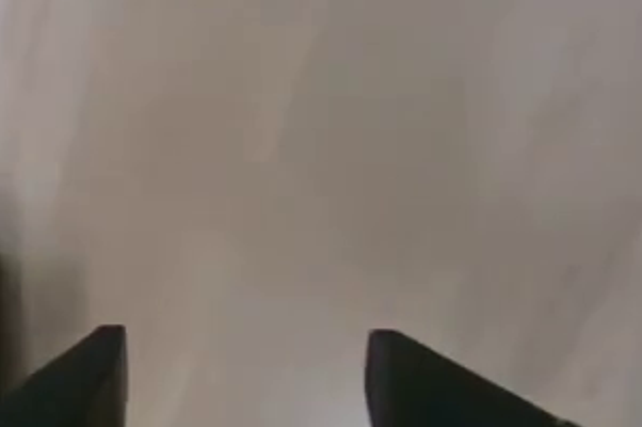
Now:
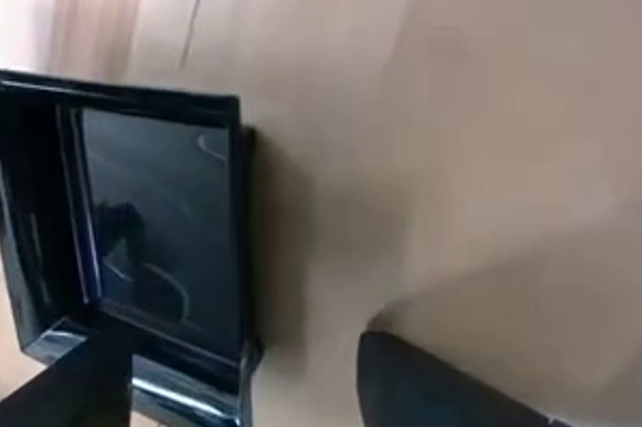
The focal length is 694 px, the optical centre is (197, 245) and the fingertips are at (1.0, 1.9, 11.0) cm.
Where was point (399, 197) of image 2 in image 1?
[76, 274]
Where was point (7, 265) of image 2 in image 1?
out of view
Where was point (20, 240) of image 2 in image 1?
out of view
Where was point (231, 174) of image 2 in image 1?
out of view
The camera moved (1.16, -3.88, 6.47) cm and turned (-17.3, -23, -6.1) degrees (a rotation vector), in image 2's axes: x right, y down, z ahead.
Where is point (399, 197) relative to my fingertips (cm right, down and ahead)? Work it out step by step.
Same point in image 1: (76, 274)
Lens distortion: small
Corrected for the turn = (76, 274) rotated by (17.3, 23, 6.1) degrees = (370, 58)
Parallax in y = 58 − 197 = -139 px
Pixels from centre = 58 − 245 = -187 px
Depth = (focal length × move down − pixels from centre × move ahead) ÷ parallax = (694 × (-3.88) − (-187) × 6.47) ÷ (-139) = (-2692.72 − (-1209.89)) ÷ (-139) = -1482.83 ÷ (-139) = 10.7 cm
Right of the camera = (x − centre x) × depth ÷ focal length = (399 − 197) × 10.7 ÷ 694 = 3.1 cm
Down from the camera = (y − centre y) × depth ÷ focal length = (197 − 245) × 10.7 ÷ 694 = -0.7 cm
From the fingertips = (right, down, depth) − fingertips = (3.1, -0.7, 10.7) − (1.0, 1.9, 11.0) = (2.1, -2.6, -0.3) cm
Between the fingers? no
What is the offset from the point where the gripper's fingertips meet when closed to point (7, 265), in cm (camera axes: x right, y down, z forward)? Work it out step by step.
Same point in image 1: out of view, so can't triangulate
Estimated depth ≈ 14.7 cm
Right of the camera = (x − centre x) × depth ÷ focal length = (7 − 197) × 14.7 ÷ 694 = -4.0 cm
Down from the camera = (y − centre y) × depth ÷ focal length = (265 − 245) × 14.7 ÷ 694 = 0.4 cm
From the fingertips = (right, down, depth) − fingertips = (-4.0, 0.4, 14.7) − (1.0, 1.9, 11.0) = (-5.0, -1.5, 3.7) cm
Between the fingers? no
